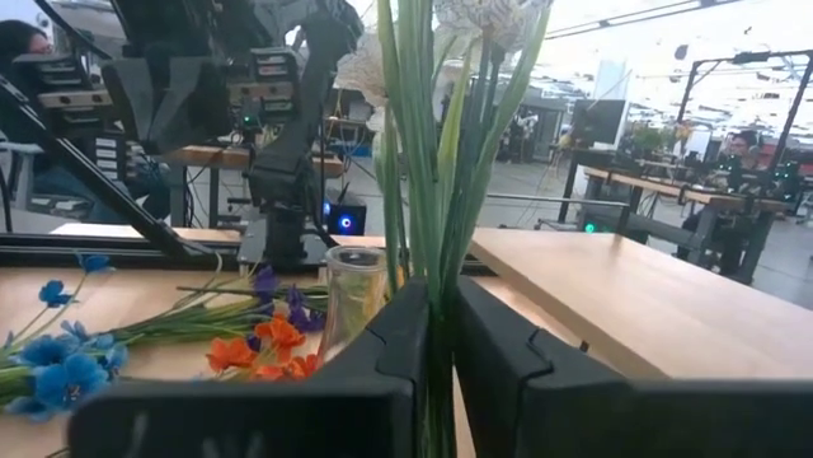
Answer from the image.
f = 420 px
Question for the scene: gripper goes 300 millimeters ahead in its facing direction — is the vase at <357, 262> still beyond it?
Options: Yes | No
No
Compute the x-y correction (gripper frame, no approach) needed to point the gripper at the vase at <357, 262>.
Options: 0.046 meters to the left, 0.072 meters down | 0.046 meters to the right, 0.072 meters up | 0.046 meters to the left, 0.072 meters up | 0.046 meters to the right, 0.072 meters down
0.046 meters to the left, 0.072 meters down
